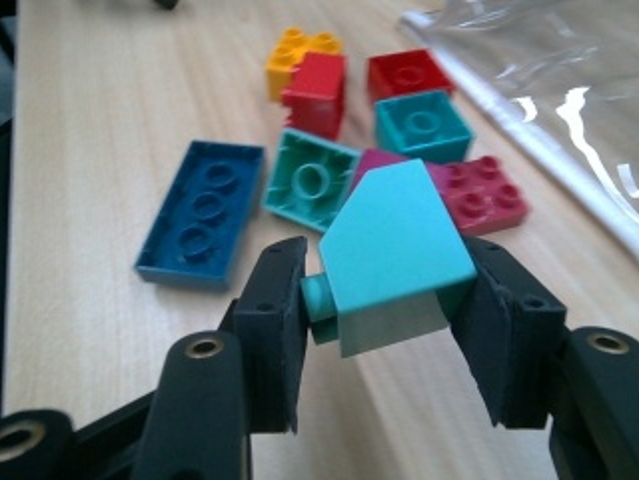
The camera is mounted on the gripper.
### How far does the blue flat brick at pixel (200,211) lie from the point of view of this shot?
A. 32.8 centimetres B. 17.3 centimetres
B

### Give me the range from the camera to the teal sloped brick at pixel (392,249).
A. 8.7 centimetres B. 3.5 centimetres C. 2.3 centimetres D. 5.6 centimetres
A

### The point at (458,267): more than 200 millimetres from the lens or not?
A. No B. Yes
A

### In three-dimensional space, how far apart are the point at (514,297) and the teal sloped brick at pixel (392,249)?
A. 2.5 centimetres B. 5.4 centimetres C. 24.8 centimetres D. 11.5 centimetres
A

